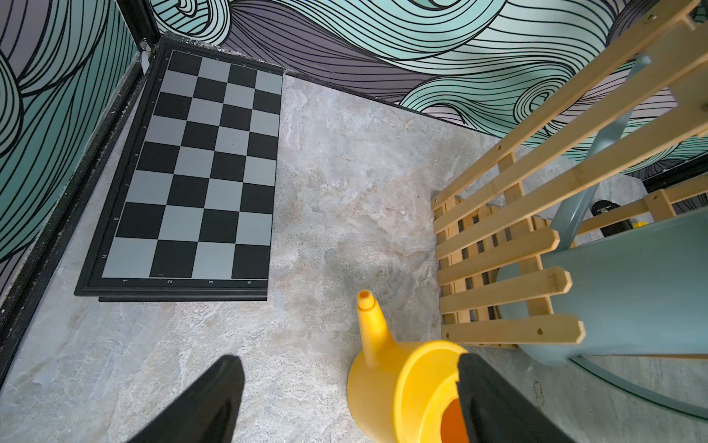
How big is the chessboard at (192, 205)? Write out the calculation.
True span ≈ 31.4 cm
Edge pixels: (169, 300), (231, 55)
Span in pixels = √((231 − 169)² + (300 − 55)²) = 253 px
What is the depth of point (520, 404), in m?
0.068
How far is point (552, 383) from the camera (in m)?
0.361
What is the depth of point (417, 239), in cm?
38.2
